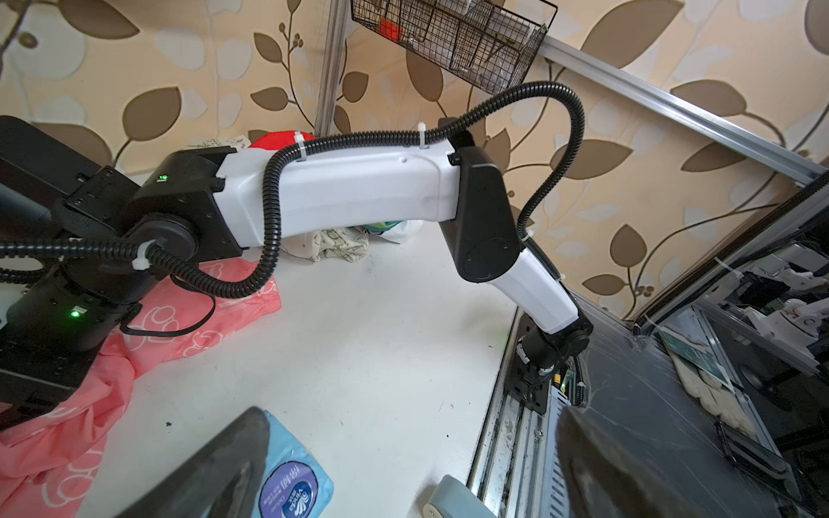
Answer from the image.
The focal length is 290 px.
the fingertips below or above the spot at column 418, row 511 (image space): above
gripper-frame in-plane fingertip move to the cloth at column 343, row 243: 118 mm to the left, 119 mm down
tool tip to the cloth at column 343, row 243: 440 mm
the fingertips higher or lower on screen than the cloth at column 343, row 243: lower
